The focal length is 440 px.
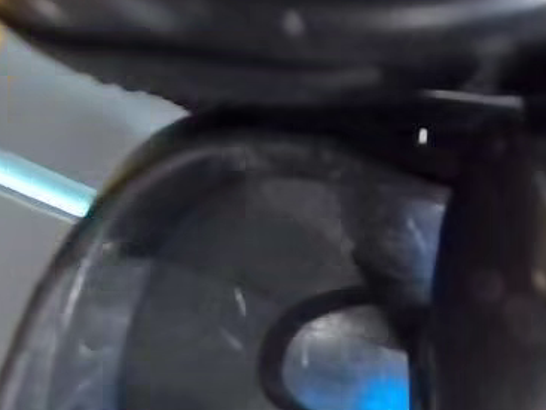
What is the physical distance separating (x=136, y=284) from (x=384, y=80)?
6.4cm

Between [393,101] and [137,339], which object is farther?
[137,339]

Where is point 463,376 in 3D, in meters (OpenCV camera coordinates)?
(0.026, 0.024, 0.058)

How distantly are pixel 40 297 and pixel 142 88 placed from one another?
4.5 centimetres

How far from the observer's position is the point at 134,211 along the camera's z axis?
0.280 ft

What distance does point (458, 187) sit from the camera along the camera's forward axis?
61 mm

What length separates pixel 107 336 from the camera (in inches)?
3.72

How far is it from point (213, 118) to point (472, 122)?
0.043m

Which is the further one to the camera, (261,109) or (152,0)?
(261,109)

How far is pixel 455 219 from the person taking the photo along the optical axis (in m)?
0.061

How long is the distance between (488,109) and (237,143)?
0.137ft

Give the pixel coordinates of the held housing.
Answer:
(192,360)

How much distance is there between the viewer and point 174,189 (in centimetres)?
8.5

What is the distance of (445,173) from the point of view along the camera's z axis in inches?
2.85

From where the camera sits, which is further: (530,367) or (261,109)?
(261,109)

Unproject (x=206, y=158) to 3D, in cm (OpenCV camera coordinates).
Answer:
(-1.1, -0.8, 8.1)

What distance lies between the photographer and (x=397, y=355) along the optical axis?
8.9 cm

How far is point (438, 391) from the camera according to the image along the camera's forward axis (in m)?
0.063
